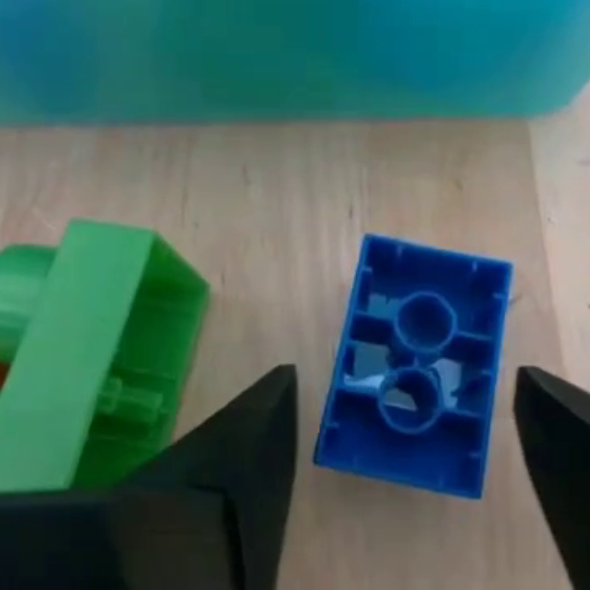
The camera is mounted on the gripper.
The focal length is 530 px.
If the camera image were flipped horizontally, on which side of the small blue brick located at (418, 364) would the green brick located at (81, 361) appear, left or right?

right

If the aim is to nudge the small blue brick located at (418, 364) so it ends up further from the green brick located at (81, 361), should the gripper contact the small blue brick located at (418, 364) on its right or left side from the camera's perspective?

left

